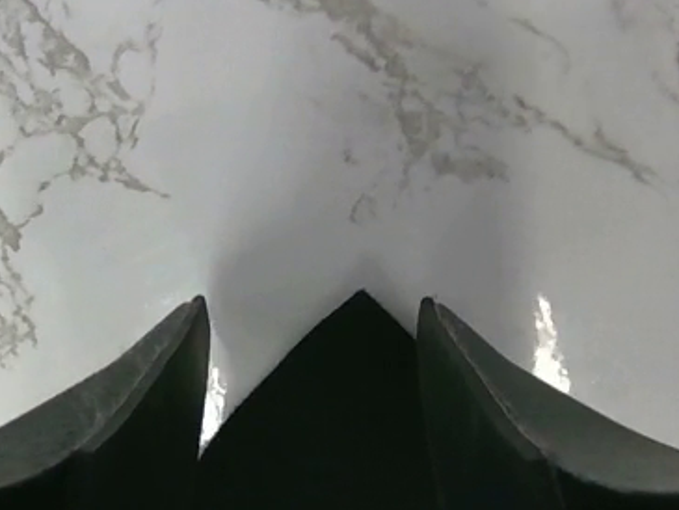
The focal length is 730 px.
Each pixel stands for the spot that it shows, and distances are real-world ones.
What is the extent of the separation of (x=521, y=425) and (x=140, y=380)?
5.1cm

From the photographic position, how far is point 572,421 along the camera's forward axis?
8.8 cm

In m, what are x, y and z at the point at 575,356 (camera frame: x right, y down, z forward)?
(0.049, 0.021, 0.154)

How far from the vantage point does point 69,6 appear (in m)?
0.154

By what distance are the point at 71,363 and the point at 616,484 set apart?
0.135 m

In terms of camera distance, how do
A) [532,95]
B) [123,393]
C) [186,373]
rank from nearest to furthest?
[123,393] < [186,373] < [532,95]

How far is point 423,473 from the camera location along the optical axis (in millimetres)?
157

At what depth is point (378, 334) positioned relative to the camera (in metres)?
0.156

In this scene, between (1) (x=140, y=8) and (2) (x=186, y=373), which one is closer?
(2) (x=186, y=373)

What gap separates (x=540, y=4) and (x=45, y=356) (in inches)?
5.23

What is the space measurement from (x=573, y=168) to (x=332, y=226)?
51 mm

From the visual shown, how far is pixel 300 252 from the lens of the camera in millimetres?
157

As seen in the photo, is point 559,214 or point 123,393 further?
point 559,214

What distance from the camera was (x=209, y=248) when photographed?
0.521ft

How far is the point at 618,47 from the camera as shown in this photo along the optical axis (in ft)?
0.470

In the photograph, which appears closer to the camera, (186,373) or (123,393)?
(123,393)

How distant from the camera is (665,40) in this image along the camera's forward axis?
14.2cm

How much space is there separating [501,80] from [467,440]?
0.257ft

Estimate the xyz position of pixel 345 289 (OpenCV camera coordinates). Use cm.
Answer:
(0.1, 0.7, 15.7)

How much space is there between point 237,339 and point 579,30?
0.316 feet

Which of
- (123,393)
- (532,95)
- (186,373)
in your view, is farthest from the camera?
(532,95)

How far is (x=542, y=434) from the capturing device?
0.083 metres

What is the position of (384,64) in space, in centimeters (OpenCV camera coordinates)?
(0.9, -3.9, 14.9)
